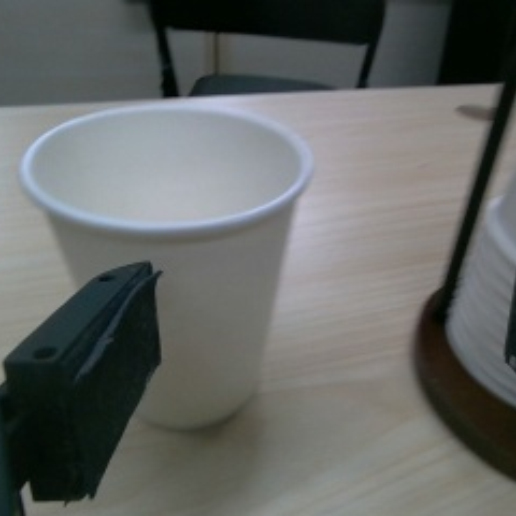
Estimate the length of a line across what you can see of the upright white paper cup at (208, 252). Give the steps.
Physical size ≈ 9.2 cm
Edge pixels: (135, 108), (261, 355)
Apparent size = √((261 − 135)² + (355 − 108)²) = 277 px
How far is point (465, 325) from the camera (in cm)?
17.3
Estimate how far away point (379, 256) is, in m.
0.250
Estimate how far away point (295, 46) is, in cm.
149.2
